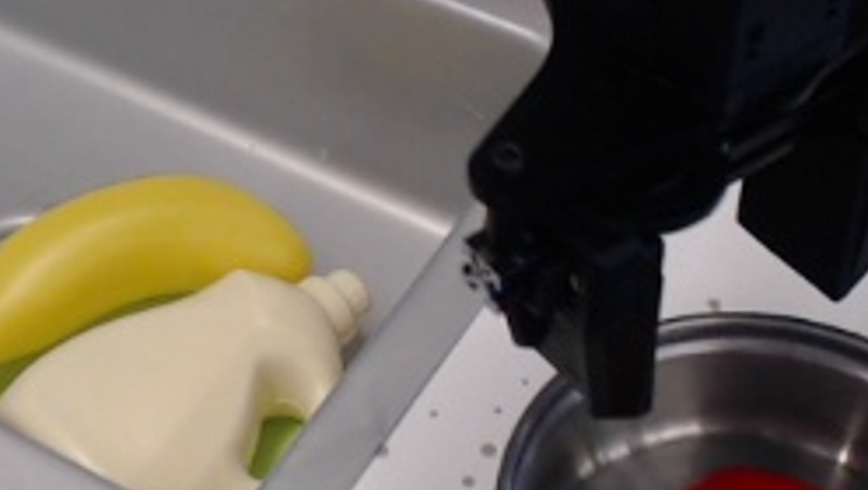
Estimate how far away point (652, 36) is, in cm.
32.9
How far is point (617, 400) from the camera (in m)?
0.353
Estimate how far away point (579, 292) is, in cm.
33.2
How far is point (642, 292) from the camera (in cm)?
33.4
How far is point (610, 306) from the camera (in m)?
0.330
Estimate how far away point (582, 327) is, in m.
0.336
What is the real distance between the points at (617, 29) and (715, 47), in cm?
2.4
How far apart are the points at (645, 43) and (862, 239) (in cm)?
6.9
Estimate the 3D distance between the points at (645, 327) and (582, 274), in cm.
2.0
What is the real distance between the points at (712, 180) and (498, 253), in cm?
4.2
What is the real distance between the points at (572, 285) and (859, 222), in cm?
6.6
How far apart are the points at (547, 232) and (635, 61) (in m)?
0.030
